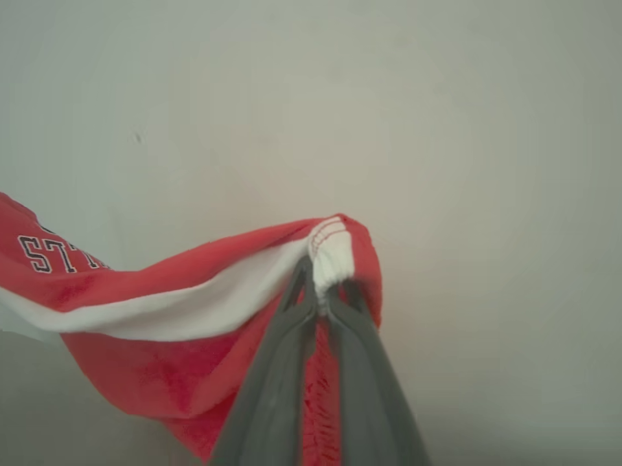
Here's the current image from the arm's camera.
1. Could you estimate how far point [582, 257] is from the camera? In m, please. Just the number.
0.227
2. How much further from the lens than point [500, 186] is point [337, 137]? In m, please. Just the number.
0.047
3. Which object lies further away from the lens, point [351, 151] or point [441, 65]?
point [351, 151]
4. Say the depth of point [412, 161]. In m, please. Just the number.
0.264
